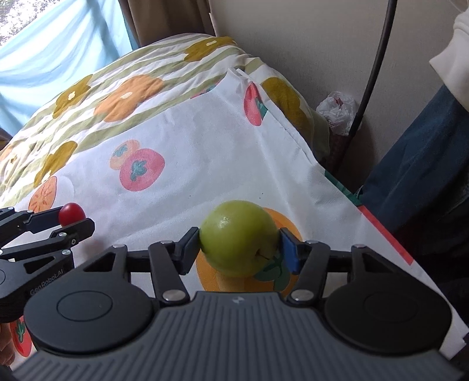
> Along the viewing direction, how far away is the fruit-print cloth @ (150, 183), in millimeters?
222 mm
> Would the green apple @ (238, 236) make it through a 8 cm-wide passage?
Yes
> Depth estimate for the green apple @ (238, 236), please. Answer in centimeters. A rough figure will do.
12 cm
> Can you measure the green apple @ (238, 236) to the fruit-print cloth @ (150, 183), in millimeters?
144 mm
